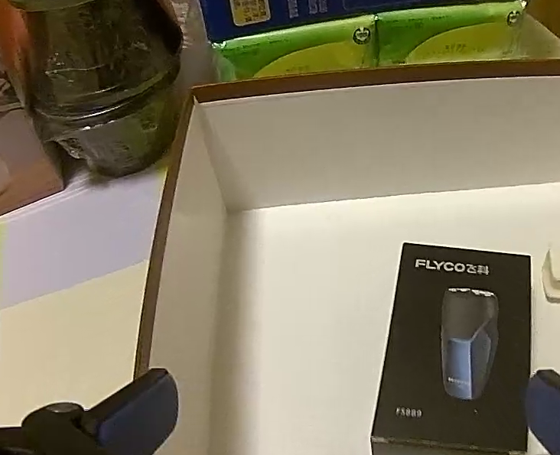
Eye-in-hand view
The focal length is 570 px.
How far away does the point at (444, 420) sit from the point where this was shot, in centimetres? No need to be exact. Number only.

26

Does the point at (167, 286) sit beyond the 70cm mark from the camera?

no

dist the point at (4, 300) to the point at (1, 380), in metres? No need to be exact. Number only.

0.07

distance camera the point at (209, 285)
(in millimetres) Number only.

361

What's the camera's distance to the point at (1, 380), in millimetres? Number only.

364

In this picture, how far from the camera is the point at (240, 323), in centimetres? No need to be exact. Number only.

37

